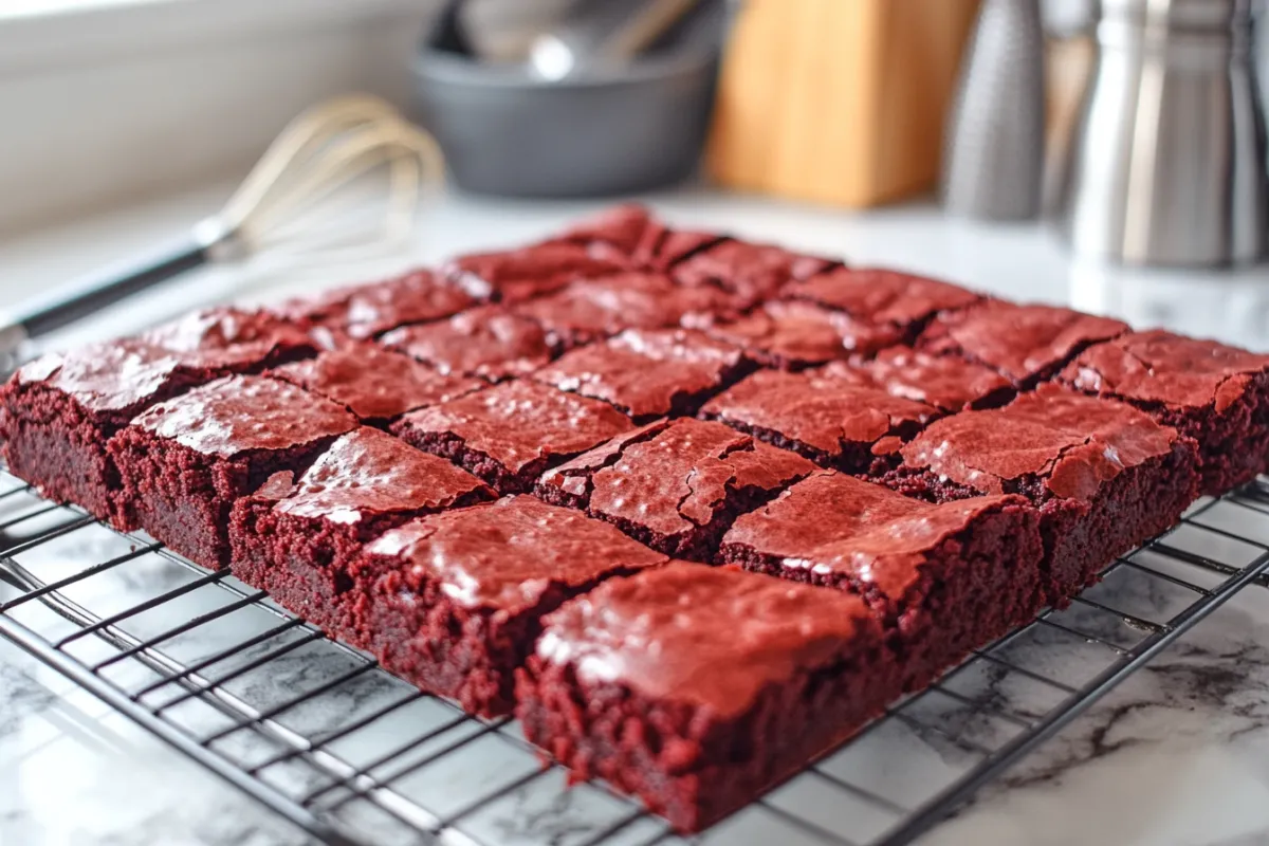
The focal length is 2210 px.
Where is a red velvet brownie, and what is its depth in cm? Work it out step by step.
Pixel: (703, 685)
Edges: (516, 707), (897, 666)
Apparent size = sqrt((897 - 516)^2 + (707 - 666)^2) = 383 px
True size: about 6.5 cm
Depth = focal length * true size / apparent size = 2210 * 6.5 / 383 = 37.5 cm
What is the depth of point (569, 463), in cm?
45.7
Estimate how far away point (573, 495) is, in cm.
44.5
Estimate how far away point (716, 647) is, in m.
0.374
